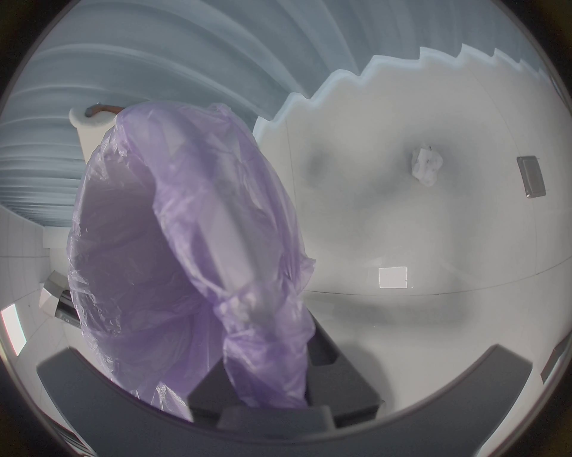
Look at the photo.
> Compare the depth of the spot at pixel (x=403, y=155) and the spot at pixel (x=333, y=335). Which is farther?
spot at pixel (x=333, y=335)
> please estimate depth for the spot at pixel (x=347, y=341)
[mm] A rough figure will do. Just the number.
423
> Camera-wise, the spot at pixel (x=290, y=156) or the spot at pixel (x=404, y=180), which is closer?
spot at pixel (x=404, y=180)
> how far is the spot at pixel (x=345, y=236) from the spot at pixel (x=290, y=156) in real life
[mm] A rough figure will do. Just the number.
368
